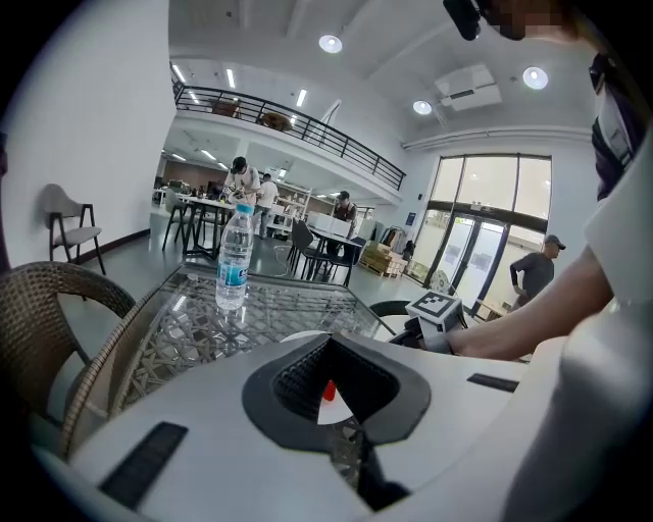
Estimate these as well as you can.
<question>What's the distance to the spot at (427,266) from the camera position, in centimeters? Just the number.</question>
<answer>380.2</answer>
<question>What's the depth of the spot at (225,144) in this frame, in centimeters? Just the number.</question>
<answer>295.4</answer>
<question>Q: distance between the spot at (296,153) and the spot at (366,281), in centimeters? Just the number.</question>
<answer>328.0</answer>
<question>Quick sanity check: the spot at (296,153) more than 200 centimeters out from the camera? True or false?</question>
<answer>True.</answer>
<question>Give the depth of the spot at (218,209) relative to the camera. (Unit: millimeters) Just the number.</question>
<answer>1539</answer>
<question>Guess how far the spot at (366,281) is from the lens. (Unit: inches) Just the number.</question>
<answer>112.6</answer>
